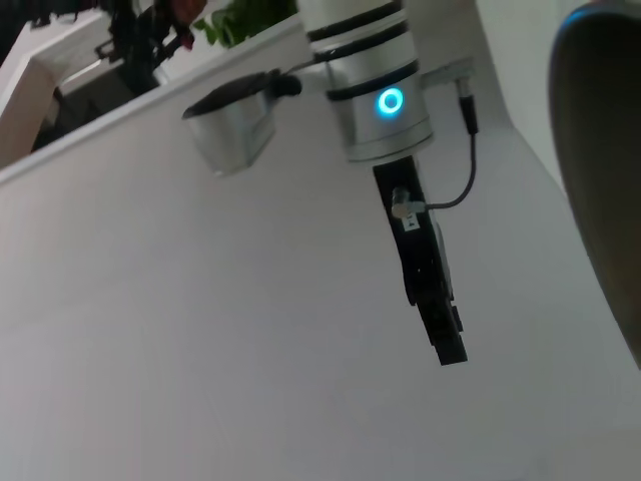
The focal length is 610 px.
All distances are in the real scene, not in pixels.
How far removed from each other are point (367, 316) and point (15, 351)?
0.524 m

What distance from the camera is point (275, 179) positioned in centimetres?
88.0

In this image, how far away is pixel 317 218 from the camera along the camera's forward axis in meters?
0.806

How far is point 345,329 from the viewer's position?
692 mm

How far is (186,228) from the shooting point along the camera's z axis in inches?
35.40

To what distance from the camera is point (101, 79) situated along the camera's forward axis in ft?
12.380

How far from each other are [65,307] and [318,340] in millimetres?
422

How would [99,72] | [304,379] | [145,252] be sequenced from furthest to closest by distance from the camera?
[99,72] > [145,252] > [304,379]

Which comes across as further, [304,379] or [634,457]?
[304,379]

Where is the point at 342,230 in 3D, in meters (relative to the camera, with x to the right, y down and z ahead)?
(0.036, -0.016, 0.777)

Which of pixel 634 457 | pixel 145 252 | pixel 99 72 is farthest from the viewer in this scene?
pixel 99 72

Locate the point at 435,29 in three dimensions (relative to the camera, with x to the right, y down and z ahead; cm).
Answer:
(18.7, -33.0, 94.8)

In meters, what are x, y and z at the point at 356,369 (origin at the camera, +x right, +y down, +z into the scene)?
(0.046, 0.136, 0.659)

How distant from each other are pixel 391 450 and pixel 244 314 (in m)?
0.259

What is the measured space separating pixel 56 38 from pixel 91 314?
334.3 centimetres

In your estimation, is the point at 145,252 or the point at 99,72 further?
the point at 99,72

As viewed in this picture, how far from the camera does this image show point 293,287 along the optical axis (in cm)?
75.7

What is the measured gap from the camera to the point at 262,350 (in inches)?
28.40

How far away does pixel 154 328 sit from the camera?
2.663 ft

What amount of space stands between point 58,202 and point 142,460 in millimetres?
553

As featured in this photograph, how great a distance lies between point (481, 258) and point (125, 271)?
0.513m

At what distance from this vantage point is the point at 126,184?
40.03 inches
